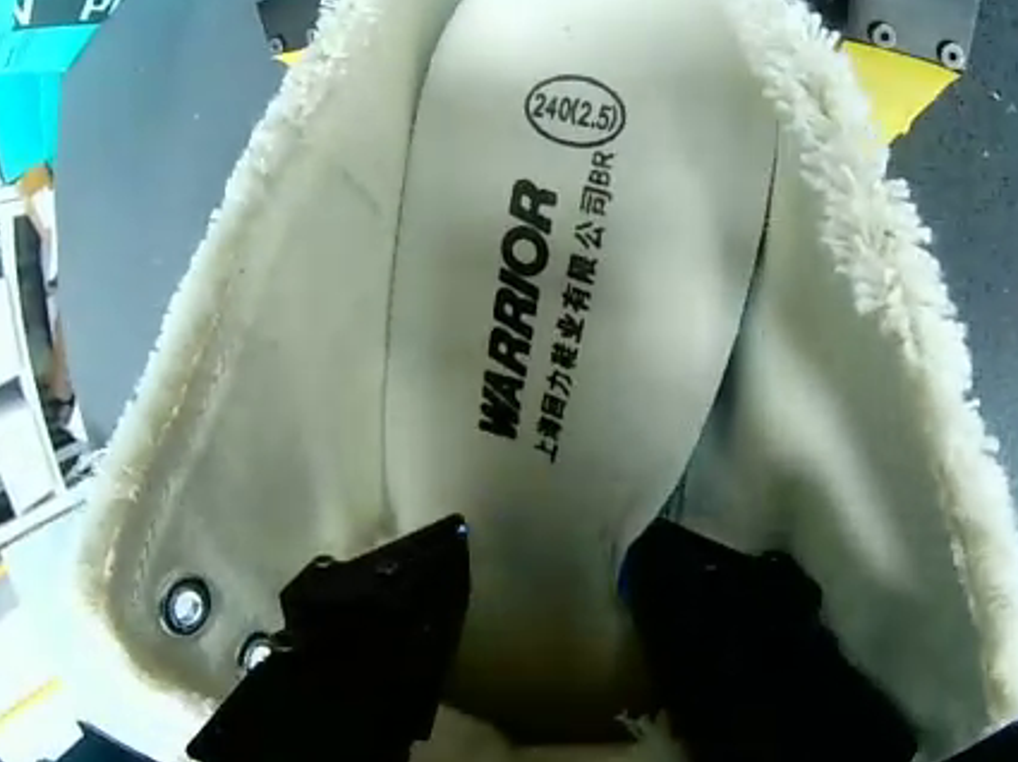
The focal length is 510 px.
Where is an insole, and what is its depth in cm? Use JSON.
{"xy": [592, 149], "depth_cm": 7.9}
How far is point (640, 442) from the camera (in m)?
0.088
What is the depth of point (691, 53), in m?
0.071
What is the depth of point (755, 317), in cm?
8.0
